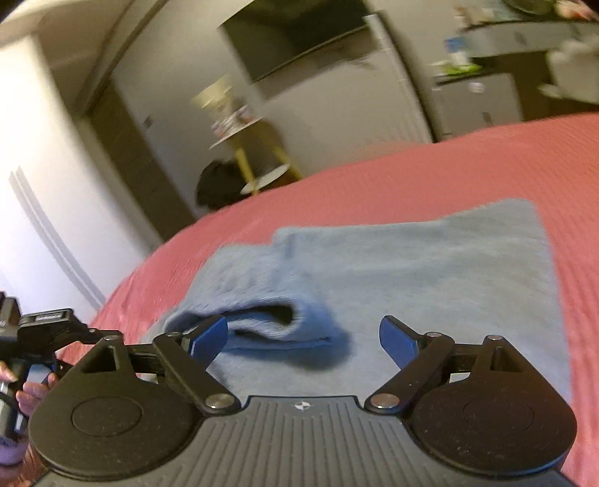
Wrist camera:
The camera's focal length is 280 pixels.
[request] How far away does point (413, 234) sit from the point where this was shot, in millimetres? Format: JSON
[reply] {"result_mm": 254}
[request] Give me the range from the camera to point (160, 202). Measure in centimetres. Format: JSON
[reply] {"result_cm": 298.5}
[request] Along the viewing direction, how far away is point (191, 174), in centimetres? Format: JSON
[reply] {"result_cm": 258.6}
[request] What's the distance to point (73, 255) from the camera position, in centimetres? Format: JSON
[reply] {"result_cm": 216.9}
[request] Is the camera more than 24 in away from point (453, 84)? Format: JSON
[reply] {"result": true}
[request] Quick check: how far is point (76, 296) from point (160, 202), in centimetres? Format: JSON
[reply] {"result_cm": 146.3}
